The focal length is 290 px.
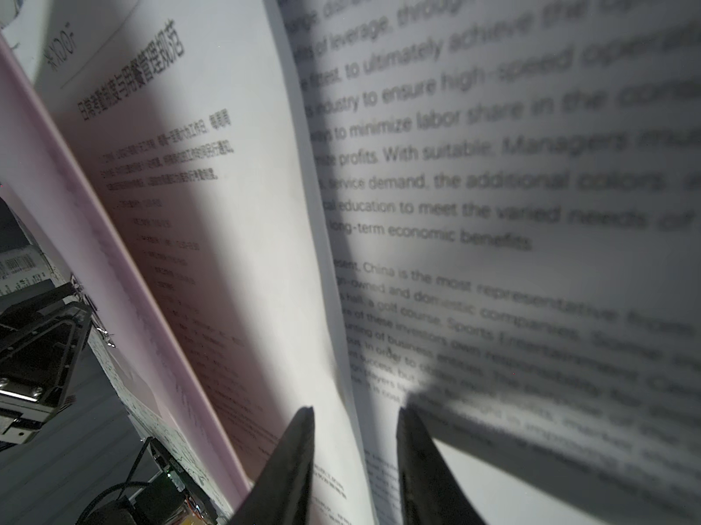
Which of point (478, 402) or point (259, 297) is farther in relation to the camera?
point (259, 297)

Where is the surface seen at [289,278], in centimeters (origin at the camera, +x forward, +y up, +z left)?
(9.7, -0.5, 2.0)

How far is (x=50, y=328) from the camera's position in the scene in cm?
23.3

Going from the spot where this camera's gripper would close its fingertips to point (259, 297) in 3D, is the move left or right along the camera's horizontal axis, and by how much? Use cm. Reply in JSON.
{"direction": "left", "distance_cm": 3.5}

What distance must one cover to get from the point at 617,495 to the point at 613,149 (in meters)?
0.069

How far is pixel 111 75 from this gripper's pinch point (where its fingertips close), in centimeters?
13.4

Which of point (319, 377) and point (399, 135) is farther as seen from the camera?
point (319, 377)

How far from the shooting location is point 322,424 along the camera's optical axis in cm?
12.9

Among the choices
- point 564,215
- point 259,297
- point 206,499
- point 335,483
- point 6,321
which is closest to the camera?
point 564,215

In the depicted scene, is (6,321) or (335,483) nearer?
(335,483)

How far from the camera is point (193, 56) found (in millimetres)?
75

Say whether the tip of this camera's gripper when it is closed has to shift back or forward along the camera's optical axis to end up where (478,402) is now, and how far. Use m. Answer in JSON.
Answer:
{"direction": "back", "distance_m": 0.019}

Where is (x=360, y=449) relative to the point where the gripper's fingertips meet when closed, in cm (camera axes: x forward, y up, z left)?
(2.4, -2.2, -0.3)

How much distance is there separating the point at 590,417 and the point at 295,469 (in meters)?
0.065

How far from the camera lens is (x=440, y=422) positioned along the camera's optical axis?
0.286ft

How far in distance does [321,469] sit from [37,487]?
2.834ft

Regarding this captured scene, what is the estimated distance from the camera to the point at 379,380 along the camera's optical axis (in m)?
0.096

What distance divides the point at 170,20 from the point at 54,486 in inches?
38.19

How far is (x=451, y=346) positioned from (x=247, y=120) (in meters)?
0.074

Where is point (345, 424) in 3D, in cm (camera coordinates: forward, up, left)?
(11.8, -6.0, 0.2)

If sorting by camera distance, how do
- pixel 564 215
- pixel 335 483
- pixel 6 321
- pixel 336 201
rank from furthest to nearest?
pixel 6 321, pixel 335 483, pixel 336 201, pixel 564 215

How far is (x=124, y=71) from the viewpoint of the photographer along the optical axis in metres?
0.095

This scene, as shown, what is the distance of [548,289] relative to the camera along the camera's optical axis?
0.055 meters

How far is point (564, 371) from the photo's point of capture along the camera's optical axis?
0.060 m

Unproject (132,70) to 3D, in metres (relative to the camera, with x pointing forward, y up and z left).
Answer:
(0.092, 0.056, 0.068)

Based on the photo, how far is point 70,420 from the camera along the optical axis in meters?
0.657

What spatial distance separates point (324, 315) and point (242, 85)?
64mm
